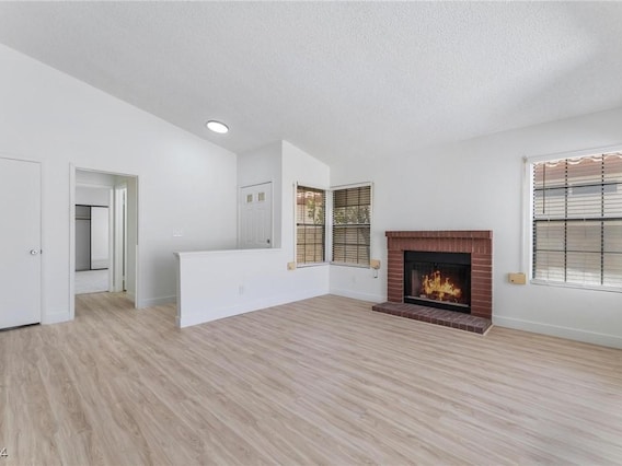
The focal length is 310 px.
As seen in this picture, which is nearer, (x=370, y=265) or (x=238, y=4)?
(x=238, y=4)

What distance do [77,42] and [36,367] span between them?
3.34 m

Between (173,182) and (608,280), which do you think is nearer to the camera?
(608,280)

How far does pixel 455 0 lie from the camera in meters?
2.33

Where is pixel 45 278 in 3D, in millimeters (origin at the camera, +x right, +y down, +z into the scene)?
(-3433, 588, 3856)

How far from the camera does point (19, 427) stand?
5.95ft

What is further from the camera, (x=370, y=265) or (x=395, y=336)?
(x=370, y=265)

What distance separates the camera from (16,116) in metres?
3.64

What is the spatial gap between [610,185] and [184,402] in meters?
4.56

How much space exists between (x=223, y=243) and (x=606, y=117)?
5448mm

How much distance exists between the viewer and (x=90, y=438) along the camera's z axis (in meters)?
1.74

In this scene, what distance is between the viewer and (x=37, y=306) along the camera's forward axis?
12.5 feet

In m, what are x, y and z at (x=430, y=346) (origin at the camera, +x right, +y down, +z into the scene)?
(1.24, 1.18, 3.32)

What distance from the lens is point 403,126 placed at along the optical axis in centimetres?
417

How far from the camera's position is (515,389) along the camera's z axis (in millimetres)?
2425

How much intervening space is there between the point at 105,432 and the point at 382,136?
4.34m

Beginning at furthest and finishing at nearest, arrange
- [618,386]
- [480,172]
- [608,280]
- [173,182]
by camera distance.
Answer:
[173,182] > [480,172] > [608,280] > [618,386]

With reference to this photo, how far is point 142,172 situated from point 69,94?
130cm

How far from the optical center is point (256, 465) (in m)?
1.58

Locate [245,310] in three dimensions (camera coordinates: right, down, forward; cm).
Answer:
(-96, 113, 452)

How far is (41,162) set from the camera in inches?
150

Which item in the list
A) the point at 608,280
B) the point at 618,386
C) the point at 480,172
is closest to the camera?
the point at 618,386

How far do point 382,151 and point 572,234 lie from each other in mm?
2578
